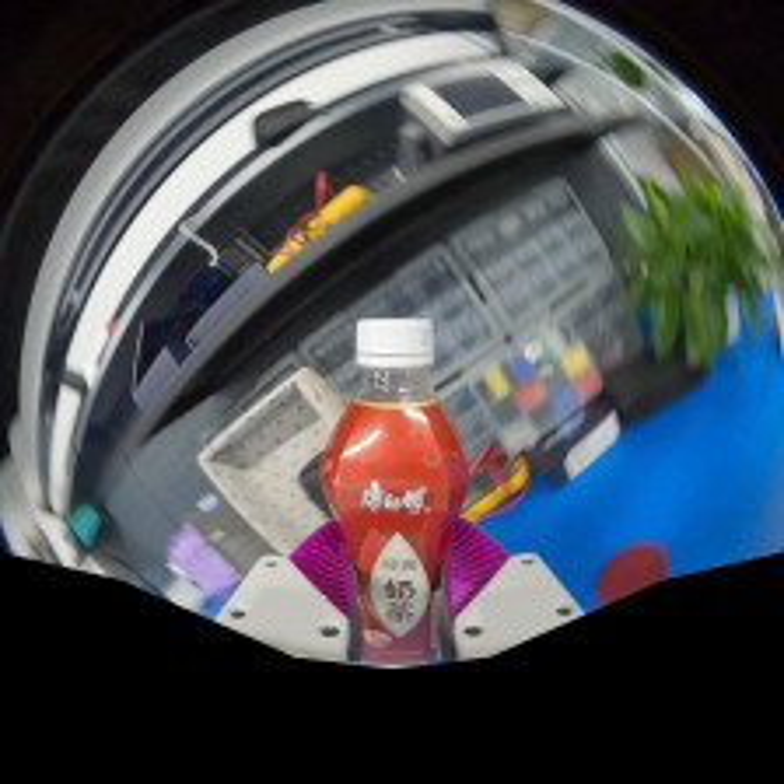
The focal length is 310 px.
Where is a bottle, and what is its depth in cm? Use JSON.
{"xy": [393, 474], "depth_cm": 9.5}
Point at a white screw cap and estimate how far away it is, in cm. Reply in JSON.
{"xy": [397, 344], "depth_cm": 10.1}
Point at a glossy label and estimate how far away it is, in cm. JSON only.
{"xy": [393, 561], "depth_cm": 10.3}
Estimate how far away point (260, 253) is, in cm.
50.1
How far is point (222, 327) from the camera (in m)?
0.325
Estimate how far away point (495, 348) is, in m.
0.473
